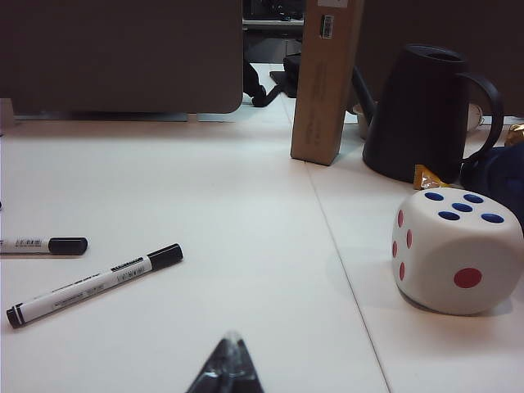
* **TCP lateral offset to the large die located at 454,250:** right 149 mm
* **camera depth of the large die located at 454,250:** 286 mm
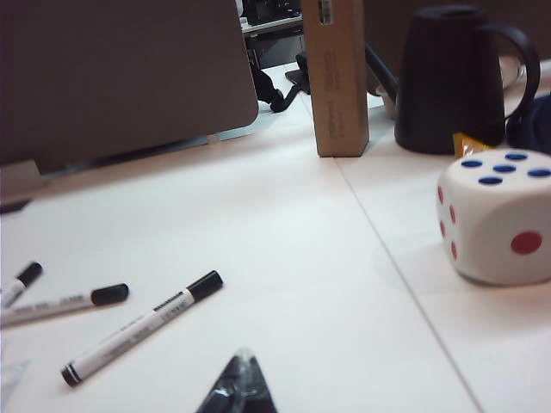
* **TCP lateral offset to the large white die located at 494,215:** right 154 mm
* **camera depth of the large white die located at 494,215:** 272 mm
